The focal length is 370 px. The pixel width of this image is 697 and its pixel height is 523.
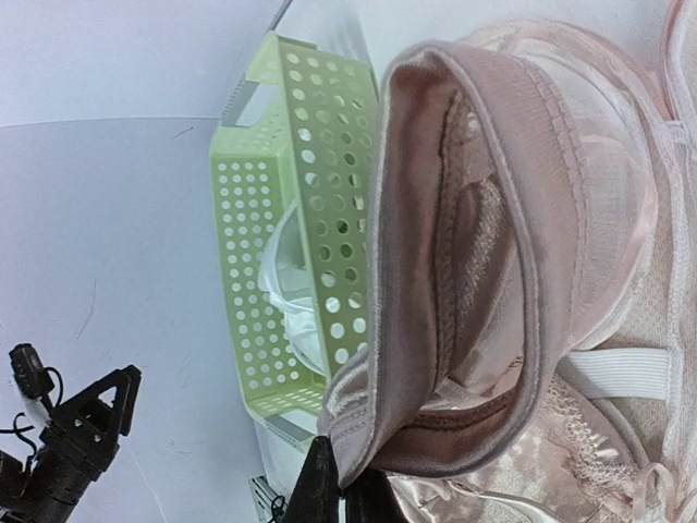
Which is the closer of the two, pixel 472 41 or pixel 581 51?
pixel 581 51

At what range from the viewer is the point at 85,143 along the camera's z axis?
0.586 meters

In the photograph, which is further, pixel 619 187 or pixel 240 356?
pixel 240 356

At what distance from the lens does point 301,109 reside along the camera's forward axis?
0.718 ft

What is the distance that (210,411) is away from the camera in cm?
63.0

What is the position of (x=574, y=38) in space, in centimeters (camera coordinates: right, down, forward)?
(10.0, -9.6, 12.0)

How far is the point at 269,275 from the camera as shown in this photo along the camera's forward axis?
9.75 inches

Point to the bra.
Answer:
(491, 219)

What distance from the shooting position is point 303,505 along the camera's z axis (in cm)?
6.3

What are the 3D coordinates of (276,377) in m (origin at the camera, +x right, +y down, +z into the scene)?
(-0.068, 0.121, 0.377)

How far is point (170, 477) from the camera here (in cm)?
56.6

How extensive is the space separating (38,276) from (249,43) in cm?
53.6

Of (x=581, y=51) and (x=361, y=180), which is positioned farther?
(x=361, y=180)

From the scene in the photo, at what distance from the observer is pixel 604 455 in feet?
0.374

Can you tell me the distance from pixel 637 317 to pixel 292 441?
23.7cm

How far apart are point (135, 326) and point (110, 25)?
491 mm

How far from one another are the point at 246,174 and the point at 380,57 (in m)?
0.210

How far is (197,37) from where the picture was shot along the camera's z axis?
1.509ft
